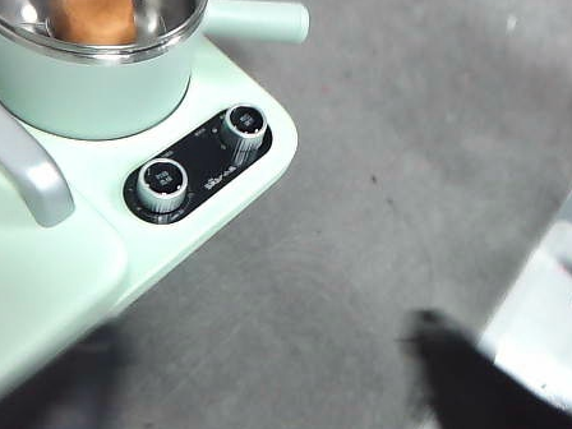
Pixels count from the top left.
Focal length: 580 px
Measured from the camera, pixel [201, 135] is 435 millimeters away.
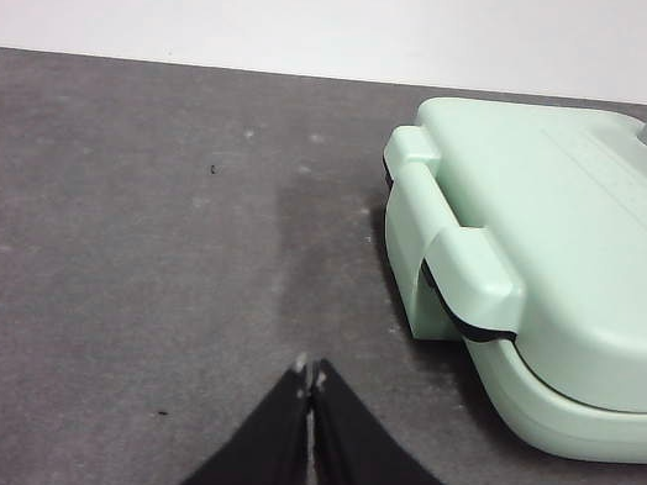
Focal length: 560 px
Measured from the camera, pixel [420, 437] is 257 millimeters away.
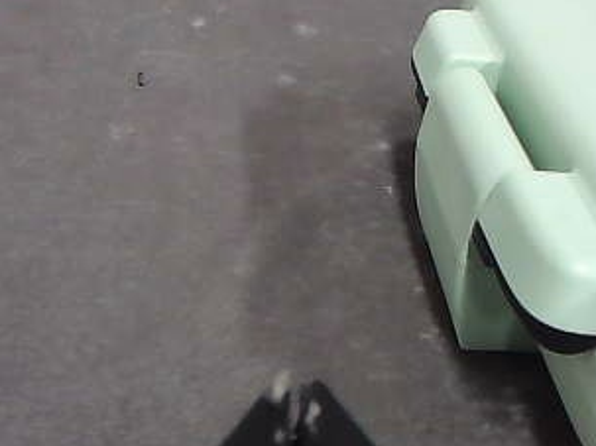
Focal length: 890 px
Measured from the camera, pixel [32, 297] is 309 millimeters away.
